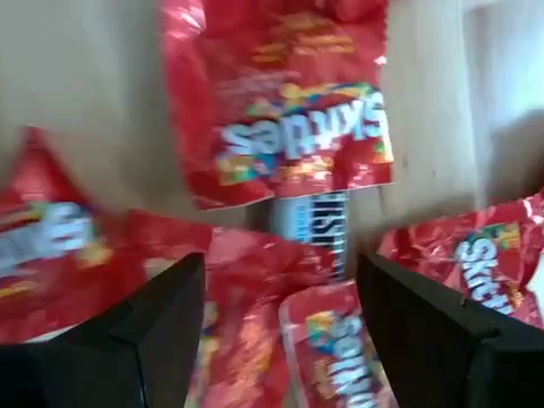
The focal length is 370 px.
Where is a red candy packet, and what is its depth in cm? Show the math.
Pixel: (273, 61)
Opposite edges: (172, 104), (382, 97)
Span in the image = sqrt((382 - 172)**2 + (104 - 97)**2) = 210 px
Physical span ~ 7.0 cm
Depth = focal length * physical span / span in the image = 370 * 7.0 / 210 = 12.3 cm
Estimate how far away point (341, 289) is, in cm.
14.0
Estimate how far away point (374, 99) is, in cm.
12.4
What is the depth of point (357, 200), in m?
0.146
